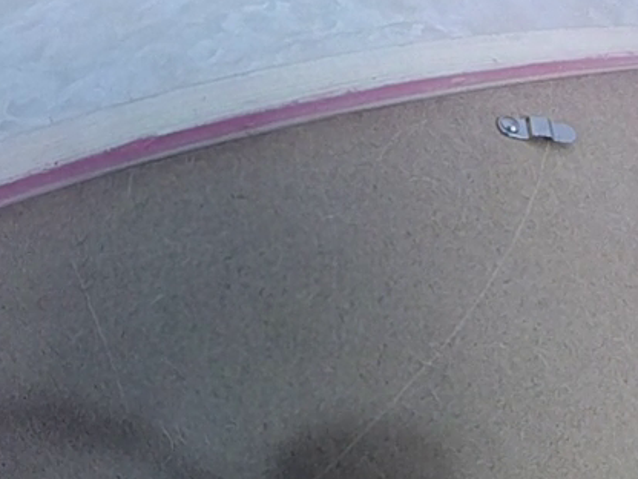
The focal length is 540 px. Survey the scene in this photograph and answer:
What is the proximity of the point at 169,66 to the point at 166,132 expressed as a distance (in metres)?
0.039

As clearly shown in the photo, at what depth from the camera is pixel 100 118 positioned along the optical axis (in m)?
0.136

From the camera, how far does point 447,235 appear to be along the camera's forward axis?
127 mm

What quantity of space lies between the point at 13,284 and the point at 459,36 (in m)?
0.161

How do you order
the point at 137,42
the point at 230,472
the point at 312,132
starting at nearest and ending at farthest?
1. the point at 230,472
2. the point at 312,132
3. the point at 137,42

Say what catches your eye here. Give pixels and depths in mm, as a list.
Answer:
- small metal clip [536,128]: 146 mm

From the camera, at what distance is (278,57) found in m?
0.166

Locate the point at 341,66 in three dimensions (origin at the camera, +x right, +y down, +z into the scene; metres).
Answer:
(0.007, -0.050, 0.151)

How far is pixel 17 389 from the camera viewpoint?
0.100 metres

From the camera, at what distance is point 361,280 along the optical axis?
4.71 inches

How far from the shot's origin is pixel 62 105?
0.494ft

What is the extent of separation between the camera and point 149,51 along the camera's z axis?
163 mm

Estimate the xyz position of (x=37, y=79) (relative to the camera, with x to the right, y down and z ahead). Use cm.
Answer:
(-9.0, -5.4, 15.5)

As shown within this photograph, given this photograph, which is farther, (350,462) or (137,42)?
(137,42)

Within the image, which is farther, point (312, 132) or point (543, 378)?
point (312, 132)

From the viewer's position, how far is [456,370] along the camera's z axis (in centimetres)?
11.2

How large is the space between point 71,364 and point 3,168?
0.184ft

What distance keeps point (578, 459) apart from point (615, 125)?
104 millimetres
